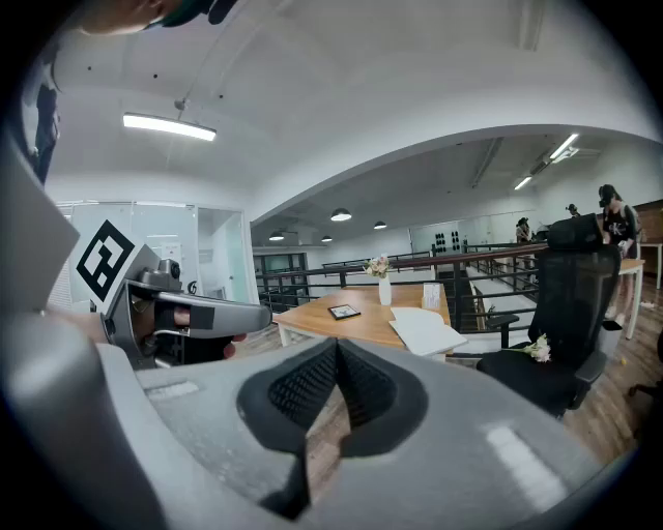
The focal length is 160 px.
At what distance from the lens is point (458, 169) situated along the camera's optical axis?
3418 millimetres

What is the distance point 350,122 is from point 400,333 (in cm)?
239.7

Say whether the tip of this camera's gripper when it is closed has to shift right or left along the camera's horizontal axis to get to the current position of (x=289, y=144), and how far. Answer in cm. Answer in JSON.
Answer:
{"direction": "left", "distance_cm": 77.1}

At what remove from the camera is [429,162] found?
3299 mm

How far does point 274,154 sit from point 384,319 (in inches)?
126.07

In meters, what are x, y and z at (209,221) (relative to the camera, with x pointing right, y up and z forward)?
(-2.481, 0.775, 2.565)

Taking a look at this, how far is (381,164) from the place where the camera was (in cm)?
165.7

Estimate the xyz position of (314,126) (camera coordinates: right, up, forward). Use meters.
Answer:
(-0.320, 2.060, 1.973)

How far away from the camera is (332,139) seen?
1.86 m

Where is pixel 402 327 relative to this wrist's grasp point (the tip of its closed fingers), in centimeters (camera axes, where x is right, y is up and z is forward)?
(30.3, -24.5, 52.0)

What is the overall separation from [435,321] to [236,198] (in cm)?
373.1

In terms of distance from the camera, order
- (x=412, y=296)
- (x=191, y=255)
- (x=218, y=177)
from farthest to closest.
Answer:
(x=218, y=177) → (x=191, y=255) → (x=412, y=296)

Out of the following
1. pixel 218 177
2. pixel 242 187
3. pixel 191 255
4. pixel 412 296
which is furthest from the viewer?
pixel 242 187

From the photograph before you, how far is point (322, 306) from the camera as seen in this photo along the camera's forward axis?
3.657 feet

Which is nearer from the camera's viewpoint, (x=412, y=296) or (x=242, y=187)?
(x=412, y=296)

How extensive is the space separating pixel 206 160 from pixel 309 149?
6.585 ft

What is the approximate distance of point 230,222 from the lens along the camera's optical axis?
3.00 metres

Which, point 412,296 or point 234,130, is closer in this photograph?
point 412,296

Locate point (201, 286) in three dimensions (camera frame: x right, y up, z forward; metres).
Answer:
(-2.343, -0.460, 2.236)

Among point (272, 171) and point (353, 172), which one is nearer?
point (353, 172)

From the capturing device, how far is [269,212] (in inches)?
110.16

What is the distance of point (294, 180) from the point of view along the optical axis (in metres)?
2.31

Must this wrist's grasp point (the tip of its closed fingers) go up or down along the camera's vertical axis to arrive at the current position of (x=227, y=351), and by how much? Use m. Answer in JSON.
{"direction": "down", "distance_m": 0.046}

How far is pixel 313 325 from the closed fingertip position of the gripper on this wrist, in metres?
0.77

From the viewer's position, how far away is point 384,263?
3.051 feet

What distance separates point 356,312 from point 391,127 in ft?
6.39

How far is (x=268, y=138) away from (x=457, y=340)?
3257mm
